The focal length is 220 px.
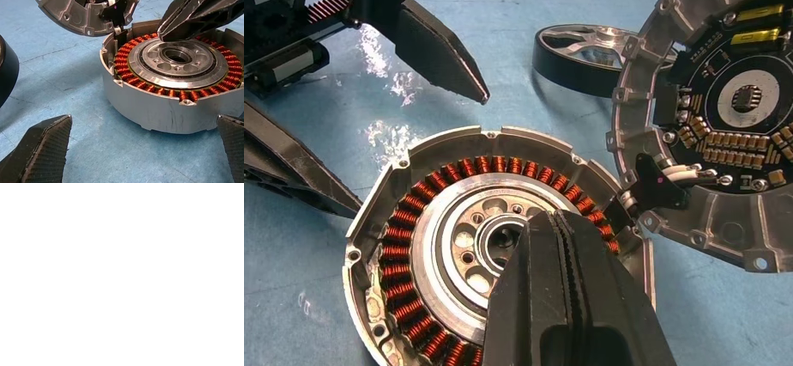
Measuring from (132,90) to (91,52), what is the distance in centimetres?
10.3

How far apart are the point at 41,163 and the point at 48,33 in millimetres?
187

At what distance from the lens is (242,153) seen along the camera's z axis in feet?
0.266

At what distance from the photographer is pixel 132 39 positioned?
0.533 feet

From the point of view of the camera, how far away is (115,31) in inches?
5.92

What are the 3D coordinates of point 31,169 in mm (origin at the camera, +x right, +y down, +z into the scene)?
(-26, 23, 61)

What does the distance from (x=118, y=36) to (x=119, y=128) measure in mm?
65

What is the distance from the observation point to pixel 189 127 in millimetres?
108

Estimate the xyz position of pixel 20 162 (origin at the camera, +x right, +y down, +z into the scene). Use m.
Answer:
(-0.029, 0.020, 0.061)

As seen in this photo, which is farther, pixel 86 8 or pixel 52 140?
pixel 86 8

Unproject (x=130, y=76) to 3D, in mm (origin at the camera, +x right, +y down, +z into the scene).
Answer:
(5, -8, 125)

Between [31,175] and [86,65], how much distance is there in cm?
12.7

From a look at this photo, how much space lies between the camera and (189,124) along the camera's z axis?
0.349 ft

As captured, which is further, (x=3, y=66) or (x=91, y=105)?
(x=91, y=105)

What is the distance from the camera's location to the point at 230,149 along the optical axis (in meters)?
0.091

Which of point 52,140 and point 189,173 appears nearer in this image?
point 52,140

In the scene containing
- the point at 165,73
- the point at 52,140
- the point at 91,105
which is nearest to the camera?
the point at 52,140

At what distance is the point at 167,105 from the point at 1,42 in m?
0.107

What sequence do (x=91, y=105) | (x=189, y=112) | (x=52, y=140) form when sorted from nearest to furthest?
(x=52, y=140) < (x=189, y=112) < (x=91, y=105)

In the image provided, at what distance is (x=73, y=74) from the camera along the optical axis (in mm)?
171

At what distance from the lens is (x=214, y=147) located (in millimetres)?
115

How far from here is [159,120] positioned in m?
0.108

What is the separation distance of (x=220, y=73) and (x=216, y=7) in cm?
3.5
